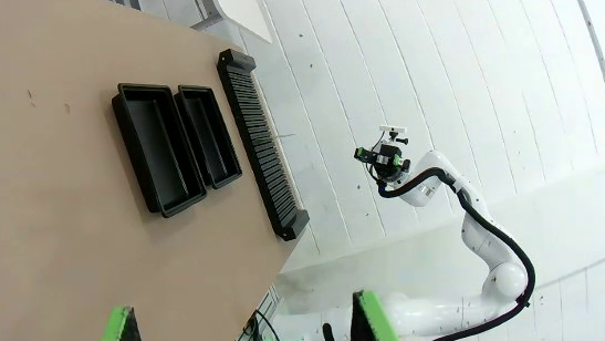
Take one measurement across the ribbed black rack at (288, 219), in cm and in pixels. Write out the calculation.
Real size ~ 47.2 cm
Opposite edges: (230, 50), (295, 237)
Size in the image = sqrt((295 - 230)**2 + (237 - 50)**2) = 198 px
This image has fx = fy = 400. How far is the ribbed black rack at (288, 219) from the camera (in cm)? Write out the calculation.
Depth = focal length * real size / size in the image = 400 * 47.2 / 198 = 95.4 cm
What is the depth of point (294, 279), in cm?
224.1
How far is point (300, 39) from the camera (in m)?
2.00
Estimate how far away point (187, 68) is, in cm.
76.9
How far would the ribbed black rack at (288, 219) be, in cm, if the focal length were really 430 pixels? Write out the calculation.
Depth = focal length * real size / size in the image = 430 * 47.2 / 198 = 102.5 cm
